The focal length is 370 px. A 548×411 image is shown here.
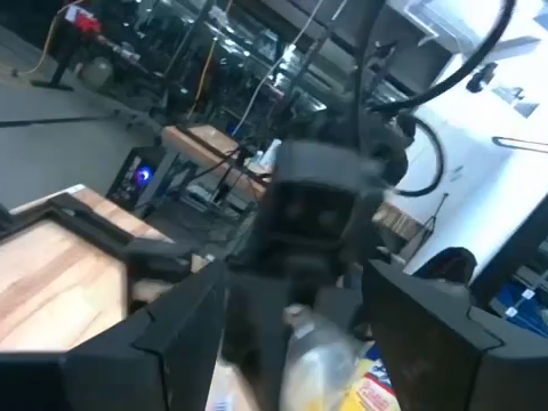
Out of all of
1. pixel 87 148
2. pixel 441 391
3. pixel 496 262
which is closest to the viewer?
pixel 441 391

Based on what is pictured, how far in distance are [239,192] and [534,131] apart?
12.813 feet

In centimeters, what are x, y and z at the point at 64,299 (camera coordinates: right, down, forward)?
(-28.8, 12.9, 49.6)

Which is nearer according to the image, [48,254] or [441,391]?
[441,391]

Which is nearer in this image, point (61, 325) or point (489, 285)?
point (61, 325)

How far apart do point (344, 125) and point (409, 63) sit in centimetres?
531.9

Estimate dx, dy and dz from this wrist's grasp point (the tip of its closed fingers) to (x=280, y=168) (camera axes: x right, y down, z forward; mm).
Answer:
(-4, -39, 75)

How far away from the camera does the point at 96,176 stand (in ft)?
9.58

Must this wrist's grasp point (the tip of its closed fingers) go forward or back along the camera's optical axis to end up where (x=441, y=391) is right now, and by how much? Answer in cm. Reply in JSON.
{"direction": "back", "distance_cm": 4.0}

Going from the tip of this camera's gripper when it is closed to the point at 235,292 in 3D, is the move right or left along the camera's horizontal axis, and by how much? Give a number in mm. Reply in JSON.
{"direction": "left", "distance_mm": 26}

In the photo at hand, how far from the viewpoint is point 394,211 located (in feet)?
17.02

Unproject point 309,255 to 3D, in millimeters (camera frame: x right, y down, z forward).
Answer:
(19, 27, 198)

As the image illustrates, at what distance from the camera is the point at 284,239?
0.20m

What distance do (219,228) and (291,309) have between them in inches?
107.79

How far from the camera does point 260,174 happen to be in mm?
2049

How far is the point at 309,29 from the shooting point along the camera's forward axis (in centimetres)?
485.5

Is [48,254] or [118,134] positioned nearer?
[48,254]

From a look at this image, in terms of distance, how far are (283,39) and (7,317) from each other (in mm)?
4963

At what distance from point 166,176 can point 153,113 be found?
2904 millimetres

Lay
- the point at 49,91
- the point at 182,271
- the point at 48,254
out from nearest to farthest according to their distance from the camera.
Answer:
1. the point at 182,271
2. the point at 48,254
3. the point at 49,91

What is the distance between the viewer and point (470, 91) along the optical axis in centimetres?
460.7

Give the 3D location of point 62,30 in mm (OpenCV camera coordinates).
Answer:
(-2380, -1969, 4073)

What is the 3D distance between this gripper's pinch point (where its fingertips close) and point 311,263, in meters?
0.09

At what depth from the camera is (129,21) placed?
166.41 inches

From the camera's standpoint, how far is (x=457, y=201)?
15.775 ft

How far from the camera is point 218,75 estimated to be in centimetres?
448.5
